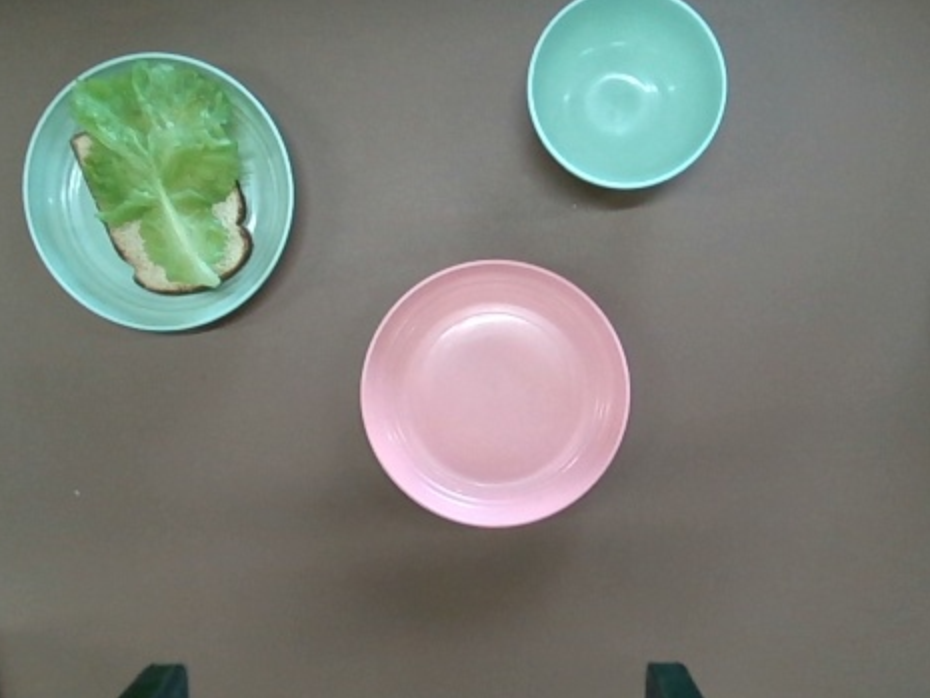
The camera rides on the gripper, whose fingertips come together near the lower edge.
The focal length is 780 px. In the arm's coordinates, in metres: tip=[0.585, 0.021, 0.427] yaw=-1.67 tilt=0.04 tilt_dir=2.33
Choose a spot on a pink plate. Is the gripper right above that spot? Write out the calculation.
Pink plate: pixel (495, 389)
Going straight down, the gripper lands at: (471, 403)
Error right in the image ≈ 0.019 m
Error up in the image ≈ 0.011 m
Image right, in the arm's axes = (cos(yaw), sin(yaw)) = (cos(-1.67), sin(-1.67)) = (-0.099, -0.995)
Image up, in the arm's axes = (-sin(yaw), cos(yaw)) = (0.995, -0.099)
Move = error right × image right + error up × image up = 0.019 × (-0.099, -0.995) + 0.011 × (0.995, -0.099) = (0.009, -0.020) m
Target = tip + move = (0.585, 0.021) + (0.009, -0.020) = (0.594, 0.001) m
Distance to move = √(0.009² + (-0.020)²) = 0.022 m
Lined up (within 0.02 m)? 0.022 ≥ 0.02, so no
